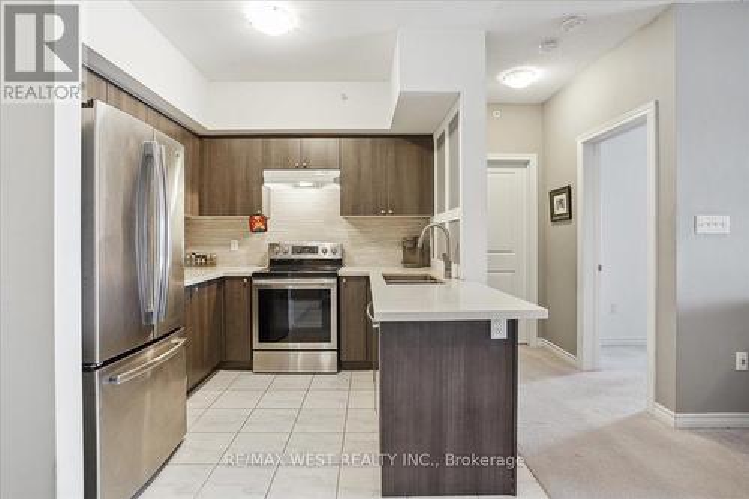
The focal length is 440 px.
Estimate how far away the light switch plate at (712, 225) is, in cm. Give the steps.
Endpoints: (694, 224), (730, 224)
Actual size: about 22.6 cm
Apparent size = 730 - 694 = 36 px
Depth = focal length * actual size / apparent size = 440 * 22.6 / 36 = 276.2 cm
